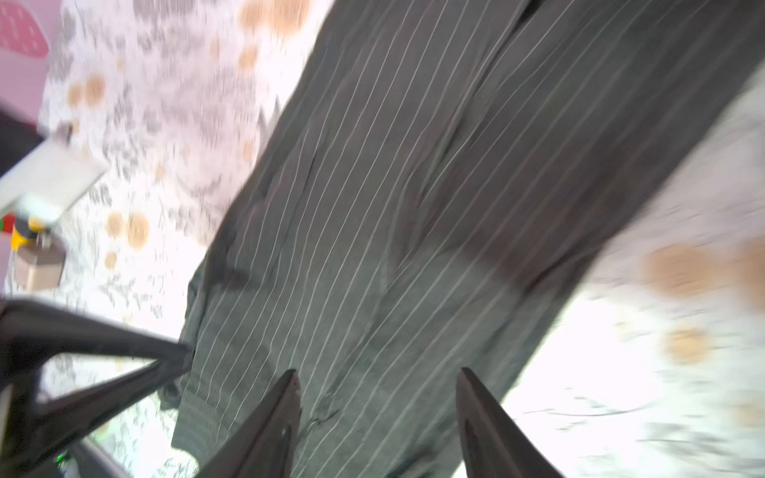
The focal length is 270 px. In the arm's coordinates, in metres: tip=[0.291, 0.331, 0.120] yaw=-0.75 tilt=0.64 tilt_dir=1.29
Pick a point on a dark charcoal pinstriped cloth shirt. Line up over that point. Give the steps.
Dark charcoal pinstriped cloth shirt: at (482, 130)
Going straight down, the gripper lands at: (421, 321)
Gap right in the picture ≈ 0.045 m
Gap up in the picture ≈ 0.124 m
Picture right, in the arm's axes = (cos(yaw), sin(yaw)) = (cos(-0.75), sin(-0.75)) = (0.732, -0.682)
Picture up, in the arm's axes = (-sin(yaw), cos(yaw)) = (0.682, 0.732)
Move = gap right × picture right + gap up × picture up = 0.045 × (0.732, -0.682) + 0.124 × (0.682, 0.732) = (0.118, 0.060) m
Goal = tip + move = (0.291, 0.331) + (0.118, 0.060) = (0.409, 0.391) m
Distance to move = √(0.118² + 0.060²) = 0.132 m
Lined up to begin with (within 0.02 m)? 0.132 ≥ 0.02, so no
